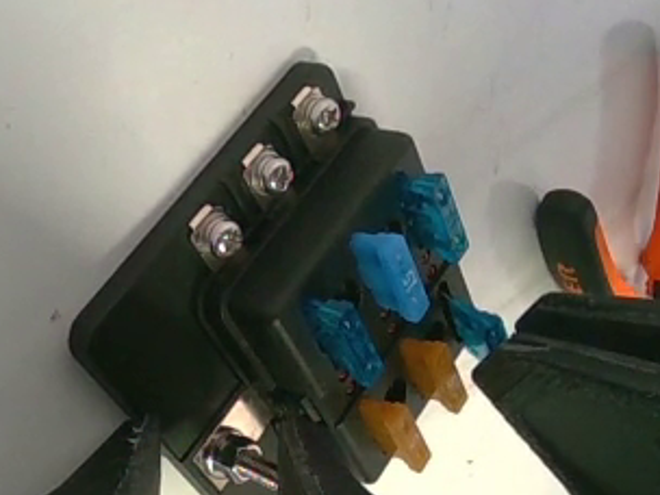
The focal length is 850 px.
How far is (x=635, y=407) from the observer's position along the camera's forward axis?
146 millimetres

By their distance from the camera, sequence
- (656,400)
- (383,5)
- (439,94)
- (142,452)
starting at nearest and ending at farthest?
1. (142,452)
2. (656,400)
3. (383,5)
4. (439,94)

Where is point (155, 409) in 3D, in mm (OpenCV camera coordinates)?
(-30, 28, 144)

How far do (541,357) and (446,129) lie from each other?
6.7 cm

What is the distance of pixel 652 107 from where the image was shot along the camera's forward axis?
0.30m

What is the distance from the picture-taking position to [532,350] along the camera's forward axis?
0.529 ft

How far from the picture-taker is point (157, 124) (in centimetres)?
13.8

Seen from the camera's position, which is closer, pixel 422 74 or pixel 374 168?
pixel 374 168

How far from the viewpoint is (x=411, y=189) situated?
15.8 centimetres

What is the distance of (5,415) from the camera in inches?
4.95

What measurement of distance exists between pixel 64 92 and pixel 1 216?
2.1cm

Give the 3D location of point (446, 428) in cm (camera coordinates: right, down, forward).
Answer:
(3.2, 5.0, 23.7)

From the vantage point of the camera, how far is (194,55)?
14.2 cm

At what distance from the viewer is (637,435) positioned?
14.8 centimetres

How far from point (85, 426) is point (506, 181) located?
0.14 metres

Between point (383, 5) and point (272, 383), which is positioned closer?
point (272, 383)

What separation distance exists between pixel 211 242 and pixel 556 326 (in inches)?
2.91

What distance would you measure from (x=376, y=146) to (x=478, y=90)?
62 millimetres

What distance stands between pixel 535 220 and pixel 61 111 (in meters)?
0.16

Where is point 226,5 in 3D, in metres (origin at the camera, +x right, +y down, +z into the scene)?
(-0.018, -0.040, 0.145)

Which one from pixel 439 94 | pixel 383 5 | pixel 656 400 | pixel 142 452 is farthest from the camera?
pixel 439 94

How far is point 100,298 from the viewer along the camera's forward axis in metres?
0.13

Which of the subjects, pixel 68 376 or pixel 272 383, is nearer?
pixel 68 376
